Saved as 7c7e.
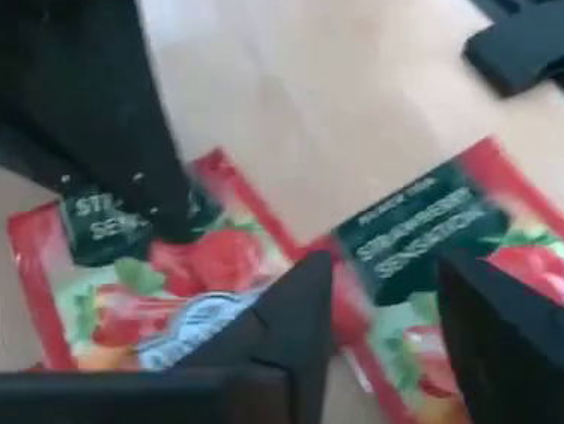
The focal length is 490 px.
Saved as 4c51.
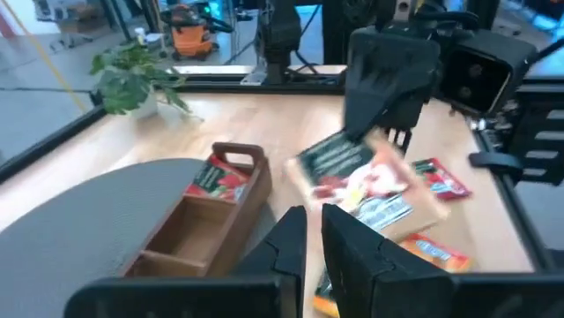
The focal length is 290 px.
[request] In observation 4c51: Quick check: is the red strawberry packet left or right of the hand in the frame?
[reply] right
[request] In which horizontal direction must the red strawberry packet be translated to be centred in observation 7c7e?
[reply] right
